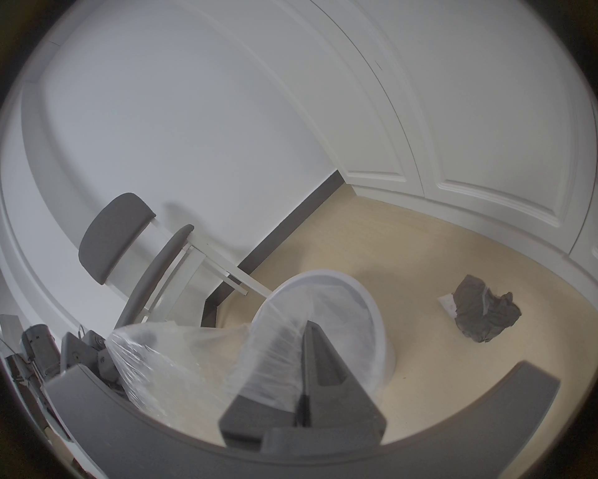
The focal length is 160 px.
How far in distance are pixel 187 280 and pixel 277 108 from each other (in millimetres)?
835

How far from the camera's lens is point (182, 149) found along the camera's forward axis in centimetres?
59.6

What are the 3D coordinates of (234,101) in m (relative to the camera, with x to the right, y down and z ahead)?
(-0.307, -0.658, 0.585)

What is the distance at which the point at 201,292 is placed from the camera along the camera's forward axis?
34.30 inches

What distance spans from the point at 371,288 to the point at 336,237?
28.7 centimetres

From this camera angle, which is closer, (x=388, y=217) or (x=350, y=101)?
(x=350, y=101)

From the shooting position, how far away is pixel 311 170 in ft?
2.768

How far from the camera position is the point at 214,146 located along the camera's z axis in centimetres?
64.3

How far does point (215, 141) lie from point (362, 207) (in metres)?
0.748

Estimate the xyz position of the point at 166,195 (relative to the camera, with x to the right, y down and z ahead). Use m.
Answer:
(-0.658, -0.222, 0.641)

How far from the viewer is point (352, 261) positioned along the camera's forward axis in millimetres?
527

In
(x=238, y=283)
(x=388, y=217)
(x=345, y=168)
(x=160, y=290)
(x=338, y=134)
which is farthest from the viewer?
(x=238, y=283)

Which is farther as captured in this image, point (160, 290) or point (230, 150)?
point (230, 150)

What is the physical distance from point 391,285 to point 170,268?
0.567 metres

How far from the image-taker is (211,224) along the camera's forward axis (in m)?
0.774

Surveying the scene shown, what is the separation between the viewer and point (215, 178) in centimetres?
70.0

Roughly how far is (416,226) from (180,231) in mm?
675

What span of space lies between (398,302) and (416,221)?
273mm

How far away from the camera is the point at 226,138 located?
0.649m

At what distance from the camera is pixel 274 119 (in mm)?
679

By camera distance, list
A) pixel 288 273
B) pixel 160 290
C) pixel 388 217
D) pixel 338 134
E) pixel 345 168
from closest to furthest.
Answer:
pixel 160 290, pixel 338 134, pixel 388 217, pixel 345 168, pixel 288 273

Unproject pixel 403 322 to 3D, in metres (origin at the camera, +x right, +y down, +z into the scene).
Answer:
(0.243, 0.191, 0.309)

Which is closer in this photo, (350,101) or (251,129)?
(350,101)
